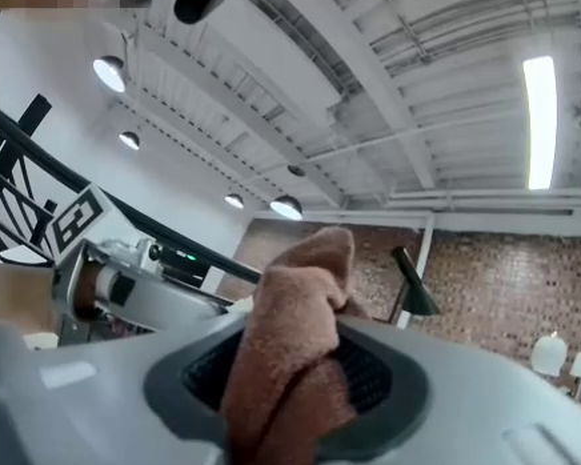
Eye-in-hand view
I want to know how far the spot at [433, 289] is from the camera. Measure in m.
It's roughly 2.14 metres from the lens.
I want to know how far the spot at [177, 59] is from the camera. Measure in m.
It's roughly 1.98 metres from the lens.
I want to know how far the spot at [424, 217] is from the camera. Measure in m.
It's roughly 2.55 metres from the lens.
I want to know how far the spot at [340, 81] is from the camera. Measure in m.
It's roughly 1.64 metres from the lens.
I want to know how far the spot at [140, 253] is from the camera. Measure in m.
It's roughly 0.17 metres from the lens.
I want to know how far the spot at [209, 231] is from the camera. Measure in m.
It's roughly 5.78 metres from the lens.
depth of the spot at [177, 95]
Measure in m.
It's 2.99 metres away.
